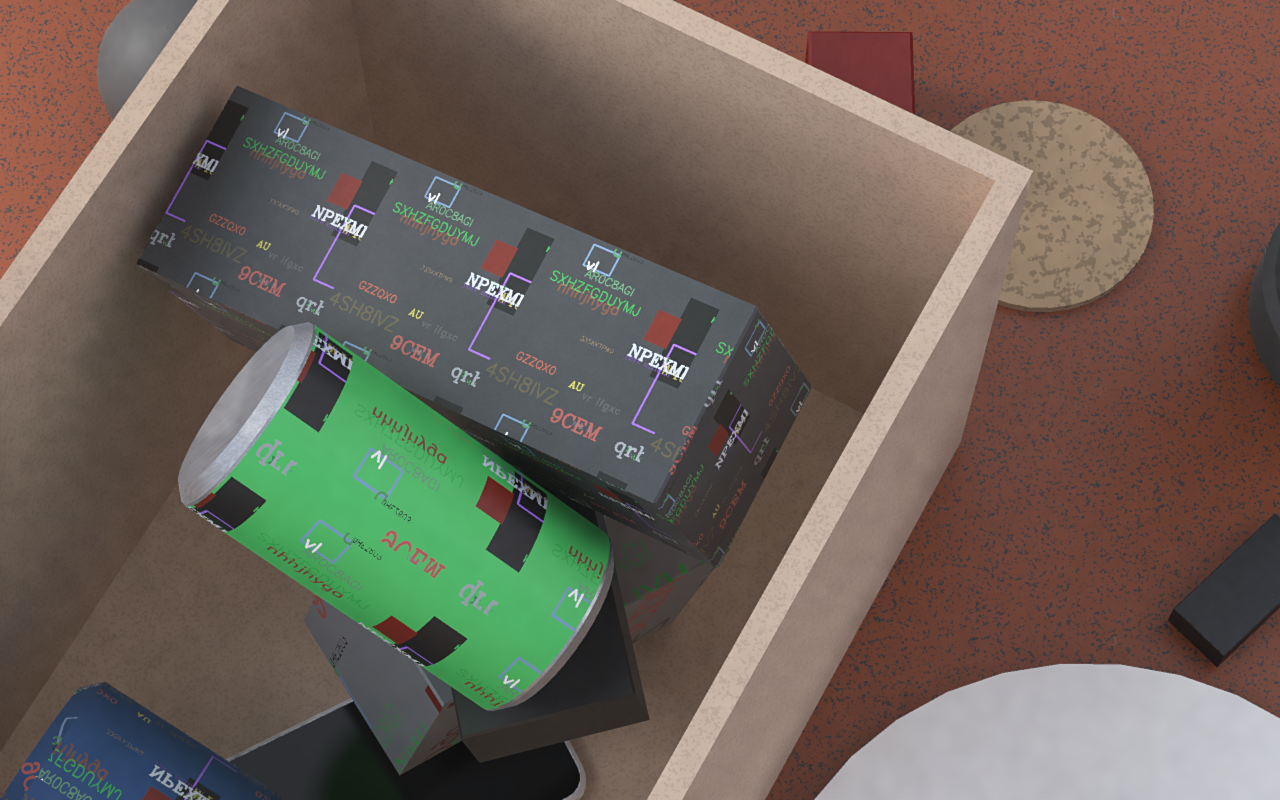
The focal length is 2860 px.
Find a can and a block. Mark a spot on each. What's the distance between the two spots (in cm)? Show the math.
Can: at (398, 518), depth ≈ 83.8 cm
Block: at (1234, 596), depth ≈ 105.1 cm
Difference in the image plane ≈ 29.1 cm
Depth difference = 105.1 - 83.8 = 21.3 cm
Straight-line distance = √(difference in the image plane² + depth difference²) = √(29.1² + 21.3²) = 36.1 cm
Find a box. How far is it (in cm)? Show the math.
Position in the image: (488, 319)
Opposite edges: (184, 178), (776, 455)
Apparent span = √((776 - 184)² + (455 - 178)²) = 654 px
Physical span ≈ 21.0 cm
Depth = focal length · physical span / apparent span = 2860 · 21.0 / 654 = 91.8 cm
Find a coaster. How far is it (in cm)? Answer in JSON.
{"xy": [1067, 203], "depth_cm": 112.6}
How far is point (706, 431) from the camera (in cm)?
85.5
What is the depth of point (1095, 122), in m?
1.141
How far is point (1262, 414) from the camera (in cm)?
109.5
